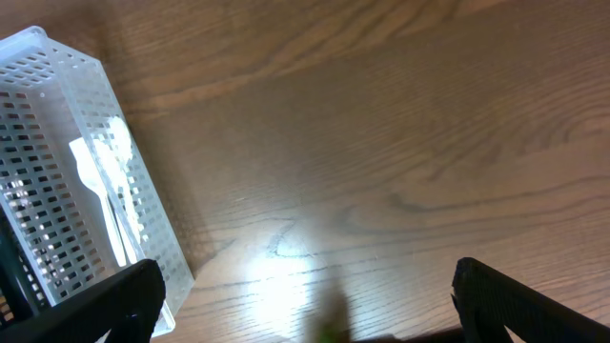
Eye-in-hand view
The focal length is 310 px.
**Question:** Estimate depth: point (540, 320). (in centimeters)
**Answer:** roughly 6.3 cm

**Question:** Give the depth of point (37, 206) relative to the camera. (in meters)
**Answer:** roughly 0.354 m

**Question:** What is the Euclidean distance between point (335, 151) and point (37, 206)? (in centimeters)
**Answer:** roughly 35.5 cm

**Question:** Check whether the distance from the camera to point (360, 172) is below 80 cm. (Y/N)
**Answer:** Y

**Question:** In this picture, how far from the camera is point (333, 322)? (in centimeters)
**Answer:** roughly 41.7 cm

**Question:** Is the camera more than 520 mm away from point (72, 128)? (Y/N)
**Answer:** N

